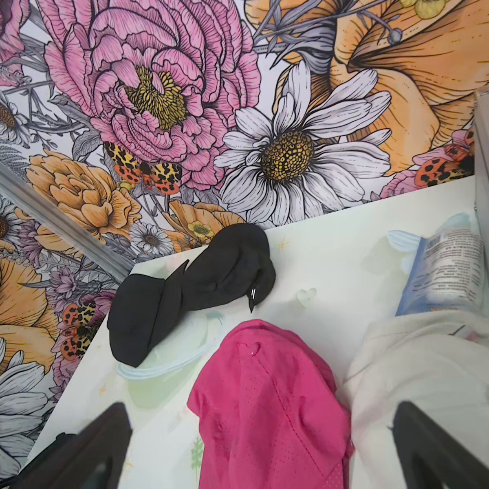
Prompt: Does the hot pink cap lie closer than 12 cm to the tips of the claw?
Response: No

